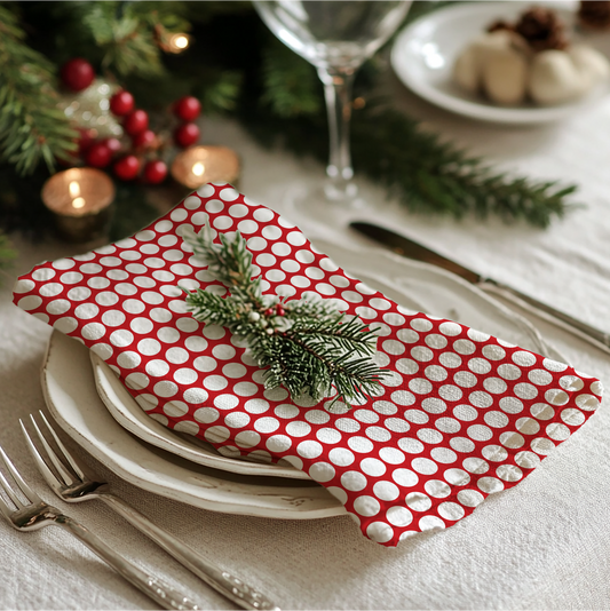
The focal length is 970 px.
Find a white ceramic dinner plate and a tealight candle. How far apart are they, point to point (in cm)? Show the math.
White ceramic dinner plate: at (248, 483), depth ≈ 56.0 cm
Tealight candle: at (79, 203), depth ≈ 78.5 cm
Offset in the image plane ≈ 23.8 cm
Depth offset = 78.5 − 56.0 = 22.5 cm
Total distance = √(offset in the image plane² + depth offset²) = √(23.8² + 22.5²) = 32.8 cm
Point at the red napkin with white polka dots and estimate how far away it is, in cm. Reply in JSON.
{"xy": [357, 450], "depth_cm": 55.0}
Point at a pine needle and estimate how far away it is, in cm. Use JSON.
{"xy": [285, 328], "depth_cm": 60.5}
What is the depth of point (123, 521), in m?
0.58
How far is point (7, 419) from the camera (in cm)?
64.0
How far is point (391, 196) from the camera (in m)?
0.87
